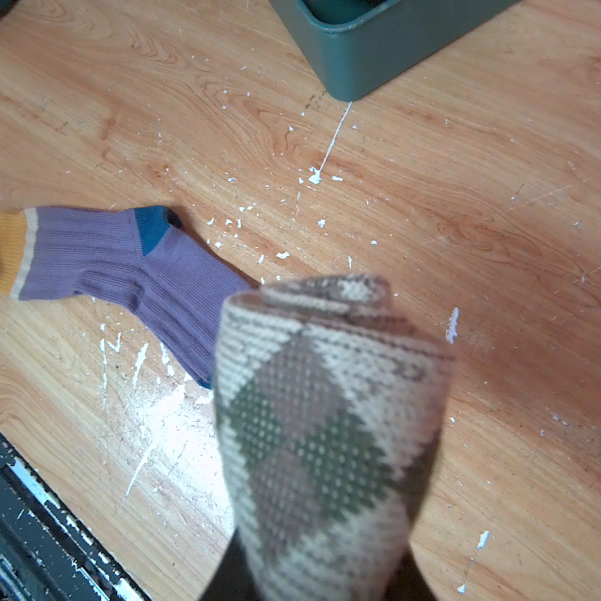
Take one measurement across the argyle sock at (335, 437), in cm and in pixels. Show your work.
True size ~ 4.1 cm
Edge pixels: (218, 437), (438, 437)
Size in pixels = 438 - 218 = 220 px
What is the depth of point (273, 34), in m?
0.363
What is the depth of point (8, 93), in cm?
41.0
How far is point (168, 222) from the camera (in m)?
0.308
